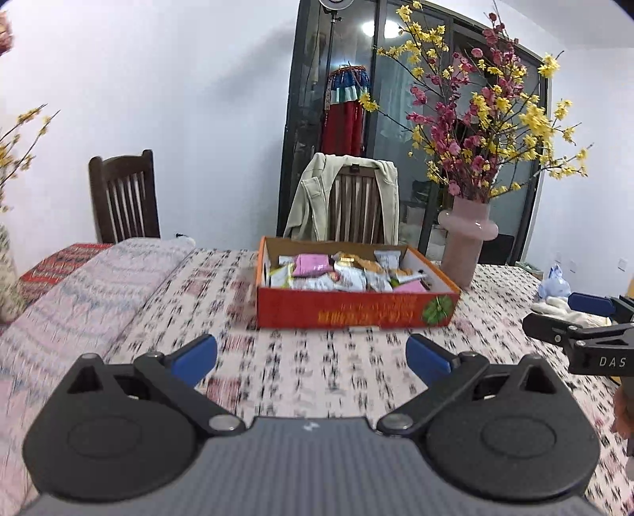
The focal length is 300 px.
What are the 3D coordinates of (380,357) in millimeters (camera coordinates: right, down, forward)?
(92, 126, 376)

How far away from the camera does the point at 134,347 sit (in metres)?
0.329

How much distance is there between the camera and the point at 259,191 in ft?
5.987

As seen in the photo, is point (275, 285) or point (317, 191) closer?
point (275, 285)

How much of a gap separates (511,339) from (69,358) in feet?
2.194

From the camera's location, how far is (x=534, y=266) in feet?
7.263

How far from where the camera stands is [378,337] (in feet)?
1.375

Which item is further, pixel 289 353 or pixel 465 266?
pixel 465 266

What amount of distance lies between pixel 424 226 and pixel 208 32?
204.5 centimetres

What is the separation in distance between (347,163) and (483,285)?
0.851 m

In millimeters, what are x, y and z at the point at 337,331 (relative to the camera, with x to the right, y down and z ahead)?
(36, 99, 426)

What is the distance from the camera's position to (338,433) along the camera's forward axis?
0.184 feet

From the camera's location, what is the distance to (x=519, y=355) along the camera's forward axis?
0.379 m

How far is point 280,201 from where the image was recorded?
1848 millimetres

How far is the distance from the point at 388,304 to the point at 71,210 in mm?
809

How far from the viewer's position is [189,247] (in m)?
0.652

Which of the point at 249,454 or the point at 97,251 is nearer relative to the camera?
the point at 249,454

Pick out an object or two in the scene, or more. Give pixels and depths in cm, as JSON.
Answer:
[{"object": "snack box", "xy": [353, 312], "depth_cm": 41.5}]
